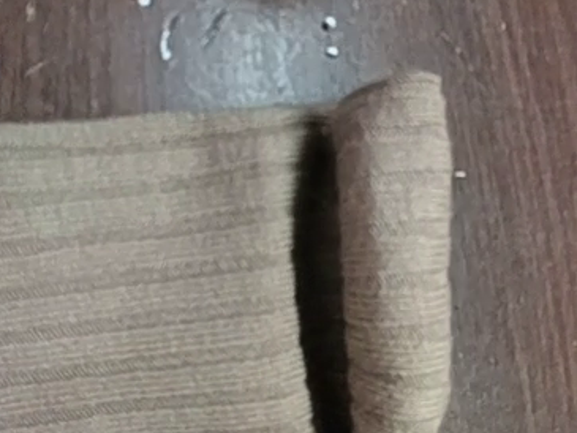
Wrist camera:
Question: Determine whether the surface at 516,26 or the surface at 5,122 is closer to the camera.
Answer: surface at 5,122

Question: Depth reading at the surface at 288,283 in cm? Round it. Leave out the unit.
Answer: 9

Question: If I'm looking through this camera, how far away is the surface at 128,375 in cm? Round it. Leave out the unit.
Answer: 8

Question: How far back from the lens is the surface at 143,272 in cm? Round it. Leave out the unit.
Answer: 8

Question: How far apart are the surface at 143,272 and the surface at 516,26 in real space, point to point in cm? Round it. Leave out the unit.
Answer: 11

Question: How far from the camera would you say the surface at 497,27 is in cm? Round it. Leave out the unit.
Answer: 12

